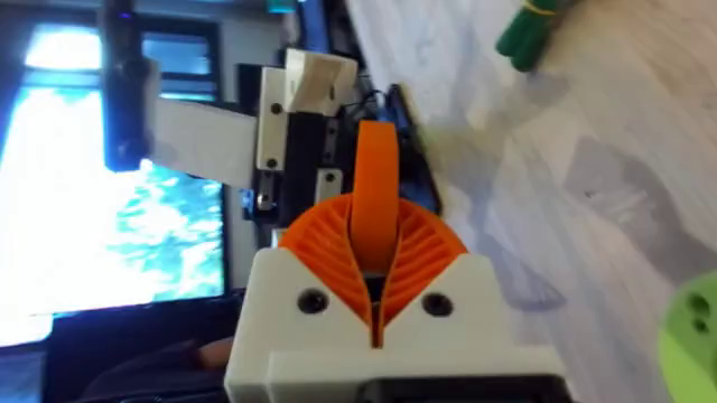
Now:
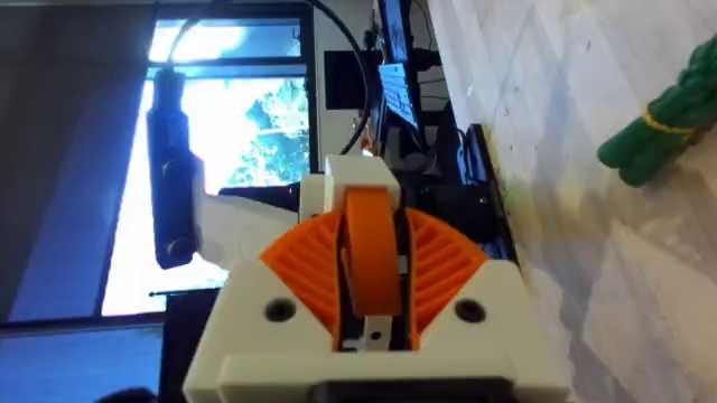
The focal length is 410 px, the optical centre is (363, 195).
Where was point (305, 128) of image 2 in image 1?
hidden
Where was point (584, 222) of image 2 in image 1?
[486, 123]
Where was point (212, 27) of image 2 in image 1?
hidden
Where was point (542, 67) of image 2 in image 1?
[451, 17]
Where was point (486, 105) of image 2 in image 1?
[403, 67]
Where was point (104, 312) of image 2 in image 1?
out of view
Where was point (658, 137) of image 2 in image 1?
[535, 21]
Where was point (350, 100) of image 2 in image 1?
hidden
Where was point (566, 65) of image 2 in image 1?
[469, 9]
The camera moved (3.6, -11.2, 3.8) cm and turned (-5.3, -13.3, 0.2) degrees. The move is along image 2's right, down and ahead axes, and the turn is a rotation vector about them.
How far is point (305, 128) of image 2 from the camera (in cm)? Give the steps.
Same point in image 1: hidden, so can't triangulate
Estimated depth ≈ 285.8 cm
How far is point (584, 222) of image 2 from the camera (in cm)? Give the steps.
Same point in image 1: (486, 123)
Lens distortion: small
Corrected for the turn = (486, 123) rotated by (5.3, 13.3, -0.2) degrees = (604, 72)
Disparity in y = 72 − 222 = -150 px
Pixels from centre = 72 − 195 = -123 px
Depth = (focal length × move down − pixels from centre × move ahead) / disparity = (410 × (-11.2) − (-123) × 3.8) / (-150) = (-4592 − (-467.4)) / (-150) = -4124.6 / (-150) = 27.5 cm
